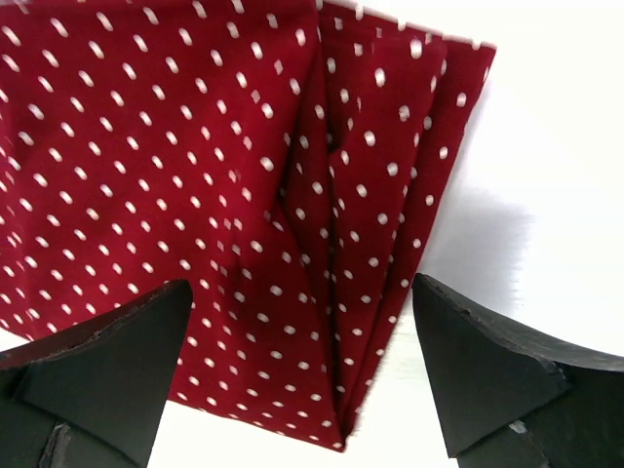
Depth-wise, which is further back, the point at (x=60, y=179) or the point at (x=497, y=29)? Answer in JSON.
Answer: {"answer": "point at (x=60, y=179)"}
what is distance between the point at (x=60, y=179) and the point at (x=412, y=85)
Report lengths in centimeters. Round it. Answer in JSON.
Answer: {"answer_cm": 15}
Verify: the point at (x=349, y=208) has smaller depth from the camera than the point at (x=331, y=336). Answer in JSON.
Answer: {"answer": true}
Say which is nearer to the lens: the point at (x=412, y=85) or the point at (x=221, y=157). Answer in JSON.
Answer: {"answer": "point at (x=412, y=85)"}
Depth estimate for the point at (x=539, y=130), please. Report lengths in centimeters. Round it. Answer in JSON.
Answer: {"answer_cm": 13}
how far is the point at (x=331, y=336) from the point at (x=539, y=130) in real life
Report lengths in centimeters. Round it. Answer in JSON.
Answer: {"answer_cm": 11}
Between the point at (x=349, y=208) and the point at (x=221, y=157), how far is it (centimeters)? Round it. Answer in JSON.
Answer: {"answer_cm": 5}
